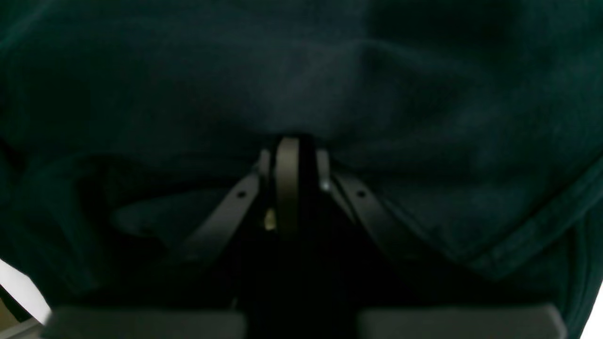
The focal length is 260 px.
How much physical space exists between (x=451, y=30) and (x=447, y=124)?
3.7 centimetres

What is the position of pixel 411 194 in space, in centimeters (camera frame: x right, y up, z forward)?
(5.1, -1.2, 12.0)

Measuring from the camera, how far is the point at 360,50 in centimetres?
10.4

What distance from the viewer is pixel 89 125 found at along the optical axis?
0.130m

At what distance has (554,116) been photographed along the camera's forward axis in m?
0.103

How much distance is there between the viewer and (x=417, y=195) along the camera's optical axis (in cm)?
12.0

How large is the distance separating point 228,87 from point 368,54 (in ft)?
0.201

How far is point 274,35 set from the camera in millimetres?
111

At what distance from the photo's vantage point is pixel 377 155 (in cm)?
11.5

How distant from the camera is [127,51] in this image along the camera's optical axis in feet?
0.392

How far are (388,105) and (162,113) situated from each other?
0.104m

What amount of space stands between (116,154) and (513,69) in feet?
0.606

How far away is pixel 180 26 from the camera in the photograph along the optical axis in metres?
0.115

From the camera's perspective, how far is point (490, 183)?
4.44 inches

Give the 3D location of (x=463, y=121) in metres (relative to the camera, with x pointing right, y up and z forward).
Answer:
(0.067, 0.020, 0.107)

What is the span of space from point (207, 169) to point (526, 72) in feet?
0.474

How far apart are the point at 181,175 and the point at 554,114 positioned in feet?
0.548

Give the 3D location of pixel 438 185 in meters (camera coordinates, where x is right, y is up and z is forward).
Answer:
(0.062, -0.007, 0.117)
